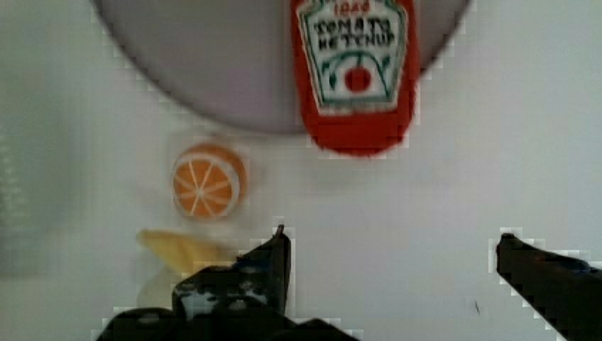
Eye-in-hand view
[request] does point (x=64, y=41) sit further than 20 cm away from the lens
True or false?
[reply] True
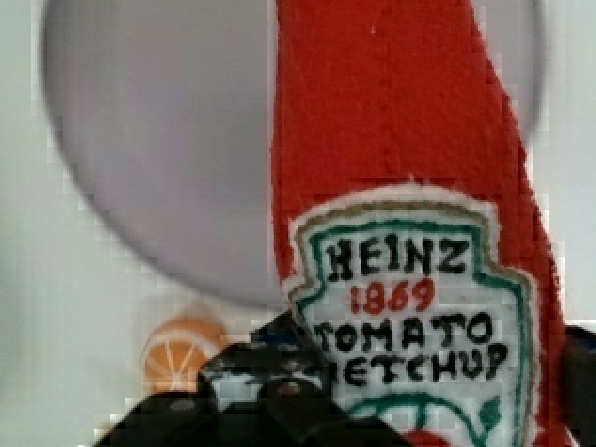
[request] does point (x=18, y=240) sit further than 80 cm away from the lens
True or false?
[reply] False
